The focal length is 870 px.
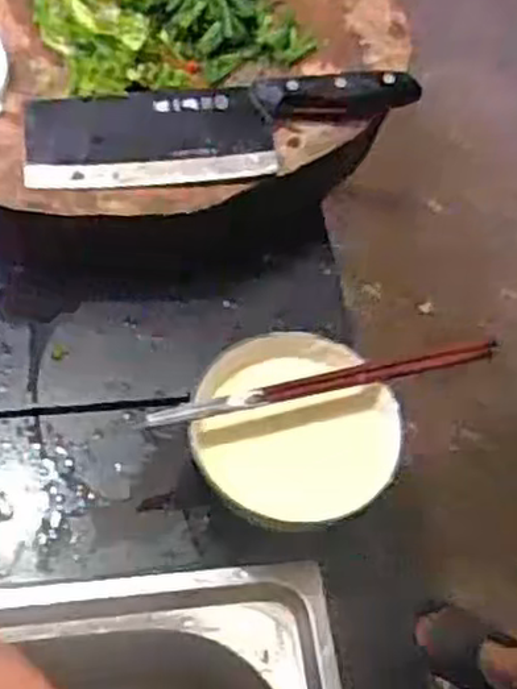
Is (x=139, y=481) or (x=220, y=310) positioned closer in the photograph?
(x=139, y=481)

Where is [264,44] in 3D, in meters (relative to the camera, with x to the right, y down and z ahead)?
(0.002, -0.233, 0.722)

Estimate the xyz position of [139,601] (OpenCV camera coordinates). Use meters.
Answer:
(-0.080, 0.172, 0.561)

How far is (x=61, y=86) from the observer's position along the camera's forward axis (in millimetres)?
682

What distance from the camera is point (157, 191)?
64.2 cm

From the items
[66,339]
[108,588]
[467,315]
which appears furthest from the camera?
[467,315]

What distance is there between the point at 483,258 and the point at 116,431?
3.871ft

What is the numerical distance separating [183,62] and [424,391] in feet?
3.33

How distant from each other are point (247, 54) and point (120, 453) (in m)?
0.33

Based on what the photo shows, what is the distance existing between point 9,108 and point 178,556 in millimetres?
355

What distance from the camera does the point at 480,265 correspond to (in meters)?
1.66

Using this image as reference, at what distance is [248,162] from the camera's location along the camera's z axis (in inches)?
25.97

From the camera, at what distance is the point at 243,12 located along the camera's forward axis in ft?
2.37

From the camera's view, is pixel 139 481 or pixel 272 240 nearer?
pixel 139 481

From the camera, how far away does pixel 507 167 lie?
5.745 ft

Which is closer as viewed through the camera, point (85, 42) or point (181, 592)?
point (181, 592)

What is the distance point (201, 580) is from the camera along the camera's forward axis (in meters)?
0.57

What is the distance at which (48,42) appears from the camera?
0.70 metres

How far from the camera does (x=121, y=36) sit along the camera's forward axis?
2.219 feet

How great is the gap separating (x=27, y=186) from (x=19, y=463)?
0.20 m

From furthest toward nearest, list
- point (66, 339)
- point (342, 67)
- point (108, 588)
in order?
point (342, 67) → point (66, 339) → point (108, 588)

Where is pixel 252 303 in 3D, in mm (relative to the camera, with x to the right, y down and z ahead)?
(-6, -31, 706)

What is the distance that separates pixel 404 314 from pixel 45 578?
1.14m
